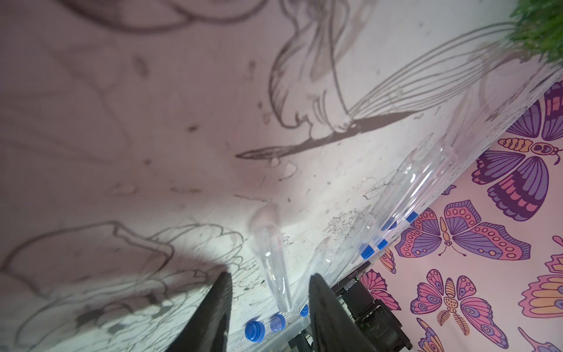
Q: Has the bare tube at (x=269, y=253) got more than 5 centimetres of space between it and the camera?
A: Yes
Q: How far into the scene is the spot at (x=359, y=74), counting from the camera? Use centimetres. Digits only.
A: 6.0
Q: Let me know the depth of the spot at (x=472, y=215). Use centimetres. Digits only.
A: 54.4
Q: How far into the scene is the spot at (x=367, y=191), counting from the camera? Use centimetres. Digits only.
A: 13.7
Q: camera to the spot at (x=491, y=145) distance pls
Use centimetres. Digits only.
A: 51.0
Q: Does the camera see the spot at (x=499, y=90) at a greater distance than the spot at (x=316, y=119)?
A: Yes
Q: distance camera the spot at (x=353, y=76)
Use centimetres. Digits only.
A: 5.9
